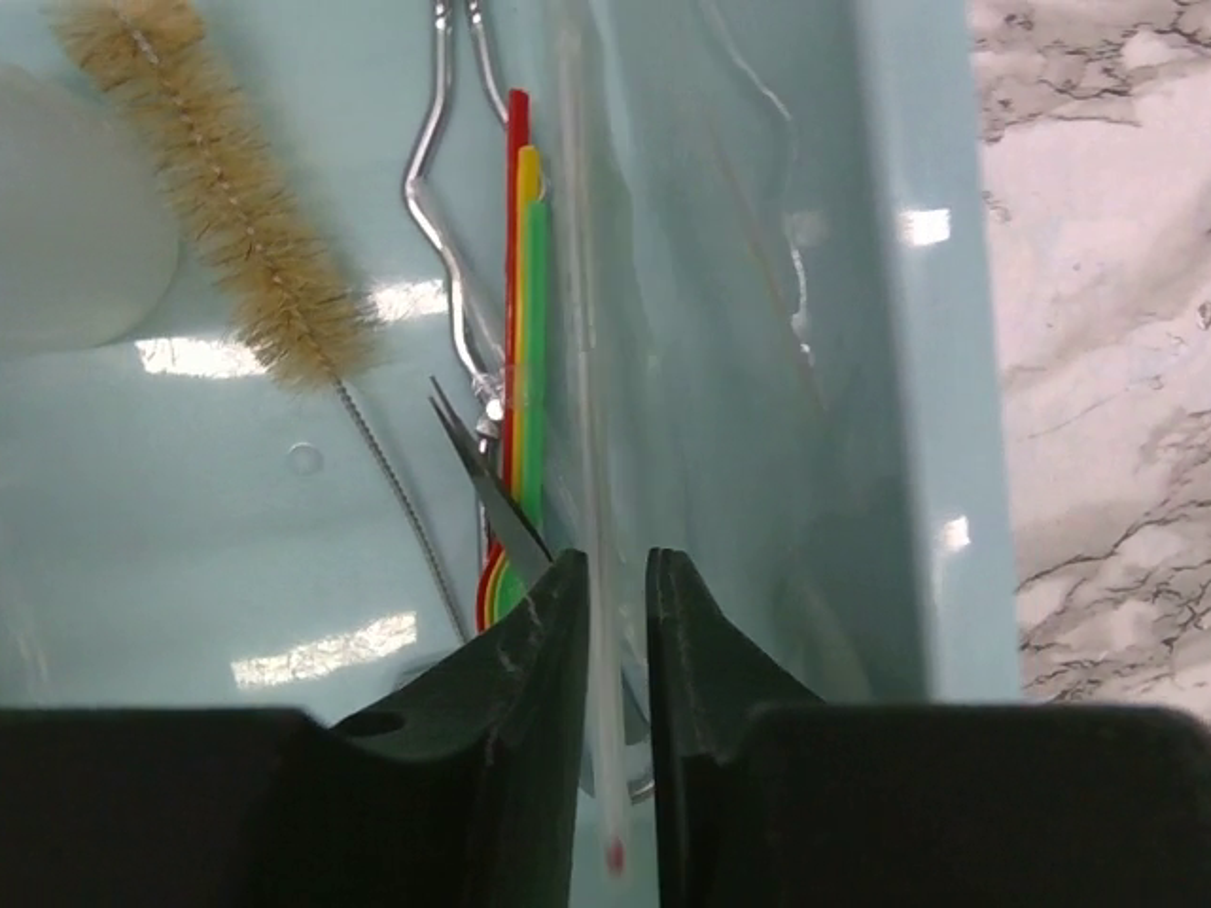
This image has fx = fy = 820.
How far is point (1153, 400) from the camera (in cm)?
24.8
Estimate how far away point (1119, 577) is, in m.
0.259
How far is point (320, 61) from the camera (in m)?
0.188
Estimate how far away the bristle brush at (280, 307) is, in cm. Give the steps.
Real size ≈ 2.9 cm
Edge pixels: (237, 334), (339, 272)
Size in pixels = √((339 − 237)² + (334 − 272)²) = 119 px
Depth = focal length × real size ÷ size in pixels = 820 × 2.9 ÷ 119 = 20.0 cm
